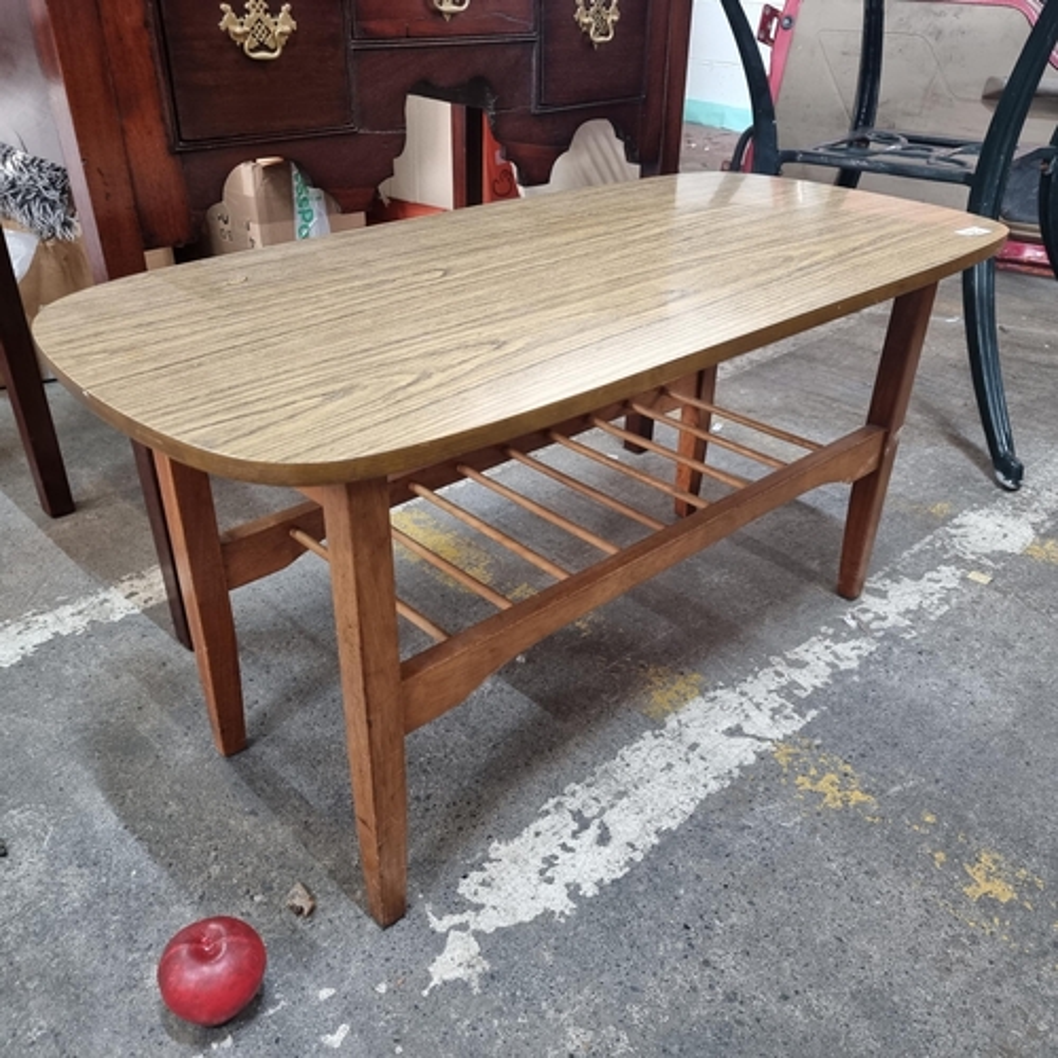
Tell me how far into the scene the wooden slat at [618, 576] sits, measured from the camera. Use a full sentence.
The wooden slat at [618, 576] sits 1.28 metres from the camera.
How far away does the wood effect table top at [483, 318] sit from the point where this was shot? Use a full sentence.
In this image, the depth of the wood effect table top at [483, 318] is roughly 1.17 metres.
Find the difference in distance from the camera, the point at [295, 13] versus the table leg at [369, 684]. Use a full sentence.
The camera's distance to the point at [295, 13] is greater than its distance to the table leg at [369, 684] by 0.28 metres.
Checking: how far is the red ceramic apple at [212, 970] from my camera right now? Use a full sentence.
The red ceramic apple at [212, 970] appears at a camera distance of 1.13 metres.
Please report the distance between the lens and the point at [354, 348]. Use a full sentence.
Along the camera's viewing axis, the point at [354, 348] is 1.11 metres out.
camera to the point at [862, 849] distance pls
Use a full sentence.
Relative to the camera, the point at [862, 849] sits at a depth of 1.32 metres.
